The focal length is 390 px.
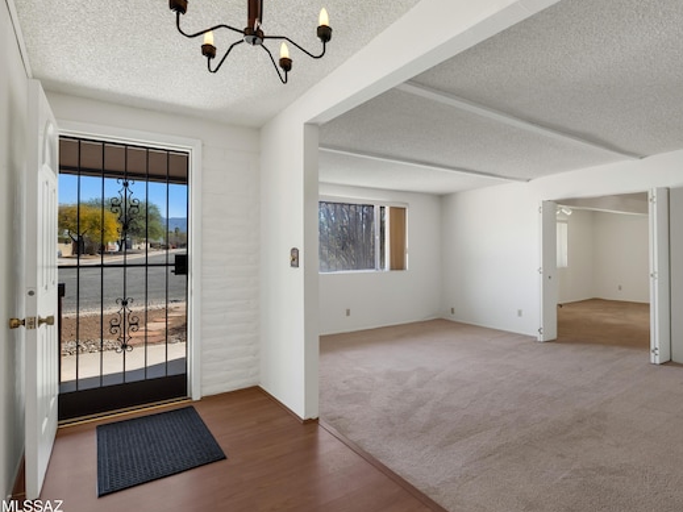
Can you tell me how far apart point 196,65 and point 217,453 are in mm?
2433

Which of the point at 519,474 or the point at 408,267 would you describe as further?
the point at 408,267

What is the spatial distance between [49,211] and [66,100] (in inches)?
42.0

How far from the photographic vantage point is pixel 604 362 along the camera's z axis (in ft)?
13.9

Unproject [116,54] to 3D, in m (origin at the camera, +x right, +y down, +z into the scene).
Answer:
(-1.32, -1.19, 2.39)

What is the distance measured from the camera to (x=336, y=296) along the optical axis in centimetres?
627

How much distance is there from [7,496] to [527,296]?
19.6 feet

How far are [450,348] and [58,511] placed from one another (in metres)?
4.18

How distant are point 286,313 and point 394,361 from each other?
74.8 inches

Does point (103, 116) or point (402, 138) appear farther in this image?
point (402, 138)

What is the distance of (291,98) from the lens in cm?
298

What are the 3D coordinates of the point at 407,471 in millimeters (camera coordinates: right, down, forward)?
(385, 1240, 2214)

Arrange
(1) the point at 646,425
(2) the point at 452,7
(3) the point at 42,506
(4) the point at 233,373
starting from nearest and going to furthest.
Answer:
(2) the point at 452,7
(3) the point at 42,506
(1) the point at 646,425
(4) the point at 233,373

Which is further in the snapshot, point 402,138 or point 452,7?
point 402,138

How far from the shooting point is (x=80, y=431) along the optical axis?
2.88m

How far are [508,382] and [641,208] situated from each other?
17.3ft

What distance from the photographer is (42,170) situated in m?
2.19

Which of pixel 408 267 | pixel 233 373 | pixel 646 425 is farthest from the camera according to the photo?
pixel 408 267

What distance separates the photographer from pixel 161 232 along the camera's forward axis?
4.77 metres

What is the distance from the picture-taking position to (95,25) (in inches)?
82.7

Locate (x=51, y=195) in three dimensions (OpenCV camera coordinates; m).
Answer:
(-1.80, -0.38, 2.56)

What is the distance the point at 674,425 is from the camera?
8.71 feet

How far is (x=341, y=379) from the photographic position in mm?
3916
